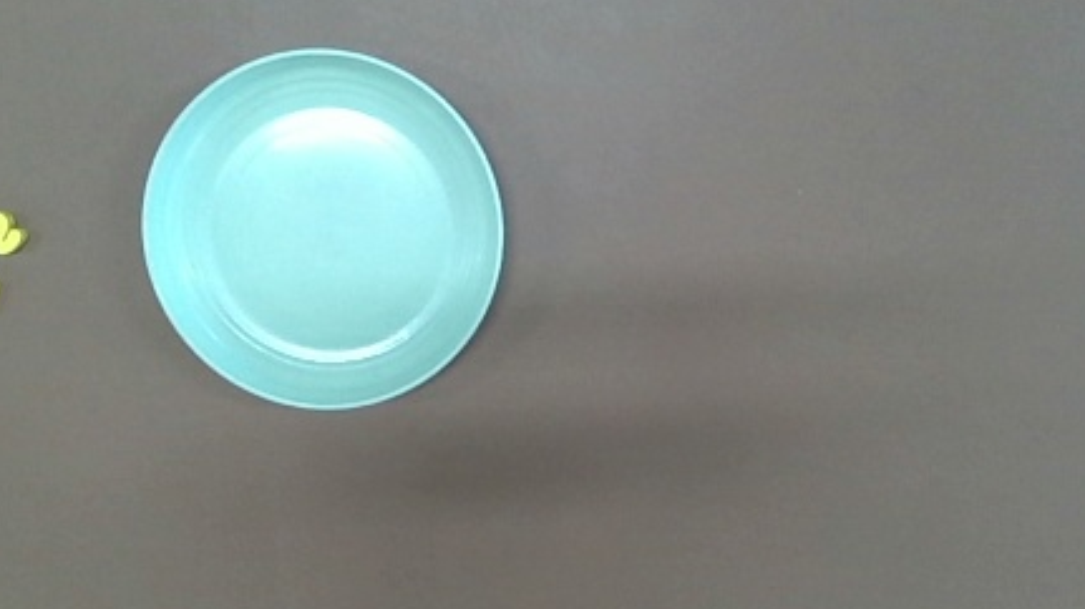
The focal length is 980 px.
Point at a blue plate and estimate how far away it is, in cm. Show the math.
Pixel: (320, 222)
Endpoints: (144, 230), (502, 230)
Size in the image = 502 - 144 = 358 px
Physical size ≈ 19.7 cm
Distance = focal length * physical size / size in the image = 980 * 19.7 / 358 = 53.9 cm
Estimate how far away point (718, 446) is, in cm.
57.8
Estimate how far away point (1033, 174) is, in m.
0.545
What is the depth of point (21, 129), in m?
0.555
